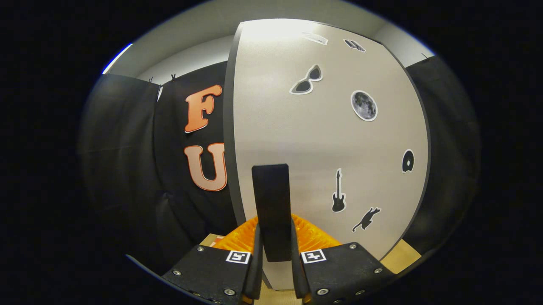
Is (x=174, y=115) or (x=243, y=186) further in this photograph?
(x=174, y=115)

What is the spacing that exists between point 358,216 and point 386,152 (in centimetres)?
11.1

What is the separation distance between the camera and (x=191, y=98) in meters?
0.69

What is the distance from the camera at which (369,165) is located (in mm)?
149

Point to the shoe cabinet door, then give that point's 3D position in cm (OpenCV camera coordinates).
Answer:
[322, 140], at (5.3, -2.3, 14.7)

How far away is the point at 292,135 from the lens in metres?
0.15

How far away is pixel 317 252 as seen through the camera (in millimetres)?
65

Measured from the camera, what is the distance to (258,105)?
14.5cm

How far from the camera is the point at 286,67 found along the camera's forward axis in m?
0.14

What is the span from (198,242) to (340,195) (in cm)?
104.2

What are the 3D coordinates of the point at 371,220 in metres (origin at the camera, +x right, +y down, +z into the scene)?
(0.150, 0.110, 0.155)

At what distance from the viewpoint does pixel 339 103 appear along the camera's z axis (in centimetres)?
14.3

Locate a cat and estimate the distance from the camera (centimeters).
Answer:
(366,219), 15.5 centimeters

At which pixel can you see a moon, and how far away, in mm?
[364,105], 142 mm

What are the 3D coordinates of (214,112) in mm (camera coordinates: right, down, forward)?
(-334, -289, 681)

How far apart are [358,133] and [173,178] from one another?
93.0cm

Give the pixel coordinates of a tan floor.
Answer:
(400, 257)

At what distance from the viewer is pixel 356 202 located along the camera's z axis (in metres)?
0.15

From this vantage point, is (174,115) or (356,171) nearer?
(356,171)

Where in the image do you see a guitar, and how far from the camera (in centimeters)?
(338, 192), 15.2 centimeters

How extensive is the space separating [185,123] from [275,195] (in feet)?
2.76
